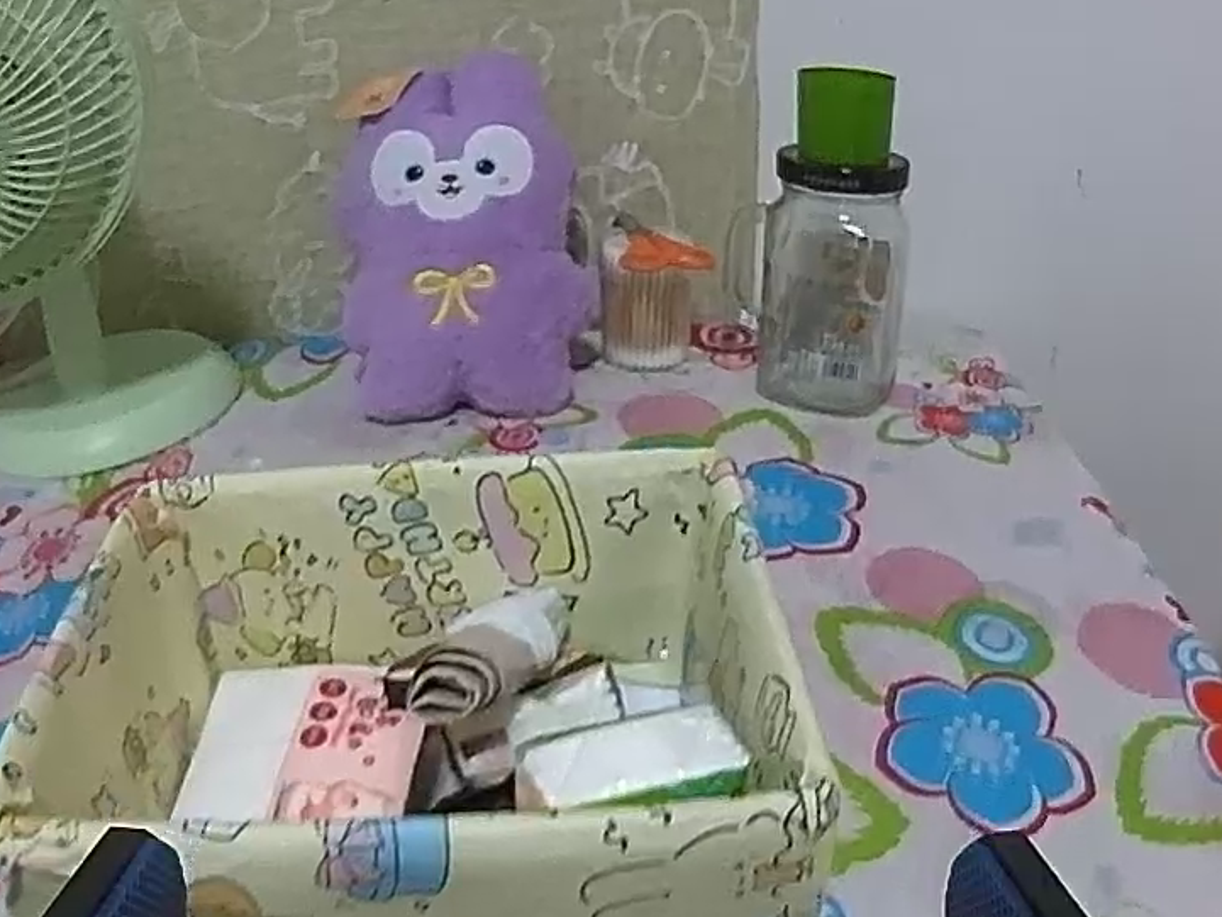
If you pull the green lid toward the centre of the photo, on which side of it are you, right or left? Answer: left
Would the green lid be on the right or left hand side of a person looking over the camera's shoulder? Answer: right
